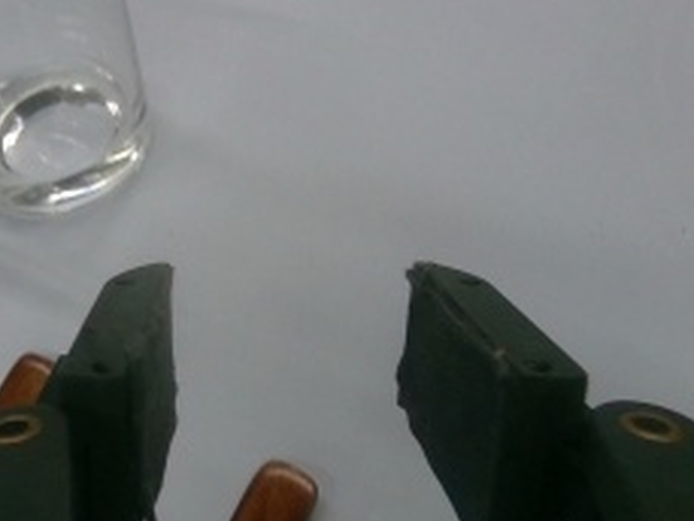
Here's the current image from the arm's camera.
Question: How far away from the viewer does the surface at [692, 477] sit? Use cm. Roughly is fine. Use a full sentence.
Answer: The distance between the camera and the surface at [692, 477] comes out to 7cm.

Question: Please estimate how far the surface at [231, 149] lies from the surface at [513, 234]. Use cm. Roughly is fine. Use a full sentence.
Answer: The vector from the surface at [231, 149] to the surface at [513, 234] has a length of 9cm.

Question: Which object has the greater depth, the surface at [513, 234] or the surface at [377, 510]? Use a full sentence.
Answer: Between the surface at [513, 234] and the surface at [377, 510], the greater distance from the camera belongs to the surface at [513, 234].

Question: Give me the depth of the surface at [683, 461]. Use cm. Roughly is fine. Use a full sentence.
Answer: In this image, the depth of the surface at [683, 461] is roughly 7cm.

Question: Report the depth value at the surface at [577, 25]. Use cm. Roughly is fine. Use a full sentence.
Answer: The distance between the lens and the surface at [577, 25] is 26cm.

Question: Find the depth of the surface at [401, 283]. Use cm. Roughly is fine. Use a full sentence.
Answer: The camera sees the surface at [401, 283] at a depth of 19cm.

